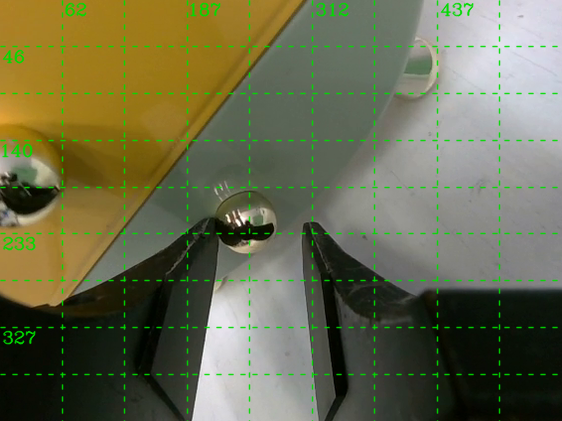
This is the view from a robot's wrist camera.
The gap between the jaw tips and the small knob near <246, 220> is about 0.021 m.
